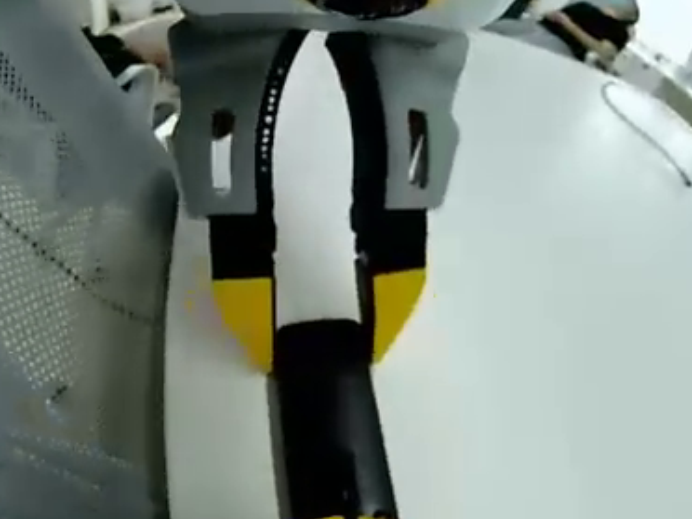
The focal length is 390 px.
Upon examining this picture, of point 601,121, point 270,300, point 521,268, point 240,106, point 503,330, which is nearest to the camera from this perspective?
point 240,106

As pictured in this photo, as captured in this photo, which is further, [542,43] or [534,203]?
[542,43]

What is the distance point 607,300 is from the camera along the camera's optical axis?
0.218 m

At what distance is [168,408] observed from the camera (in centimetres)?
14.2

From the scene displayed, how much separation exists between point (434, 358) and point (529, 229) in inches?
5.17

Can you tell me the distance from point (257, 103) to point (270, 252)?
0.049 meters

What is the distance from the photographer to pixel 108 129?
176 millimetres

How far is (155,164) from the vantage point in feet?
0.701

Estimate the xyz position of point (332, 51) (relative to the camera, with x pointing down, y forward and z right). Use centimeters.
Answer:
(-7.0, 11.8, -0.4)

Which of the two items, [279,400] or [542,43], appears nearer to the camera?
[279,400]

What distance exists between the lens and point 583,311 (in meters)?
0.208

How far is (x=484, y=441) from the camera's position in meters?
0.149

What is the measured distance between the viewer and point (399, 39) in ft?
0.351

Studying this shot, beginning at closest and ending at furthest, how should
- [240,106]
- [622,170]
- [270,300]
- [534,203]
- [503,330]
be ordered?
[240,106] < [270,300] < [503,330] < [534,203] < [622,170]

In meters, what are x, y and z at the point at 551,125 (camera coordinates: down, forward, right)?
(-0.161, 0.387, 0.229)

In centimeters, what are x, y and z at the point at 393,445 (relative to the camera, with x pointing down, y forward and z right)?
(7.4, 14.5, 1.9)

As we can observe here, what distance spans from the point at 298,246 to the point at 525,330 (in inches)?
5.07

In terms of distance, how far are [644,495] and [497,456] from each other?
0.324ft

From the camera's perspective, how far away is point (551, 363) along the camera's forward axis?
7.09 inches

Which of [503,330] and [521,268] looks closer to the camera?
[503,330]

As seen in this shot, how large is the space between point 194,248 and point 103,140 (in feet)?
0.260

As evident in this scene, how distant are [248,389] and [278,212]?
10.7 cm

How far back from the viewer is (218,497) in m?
0.122
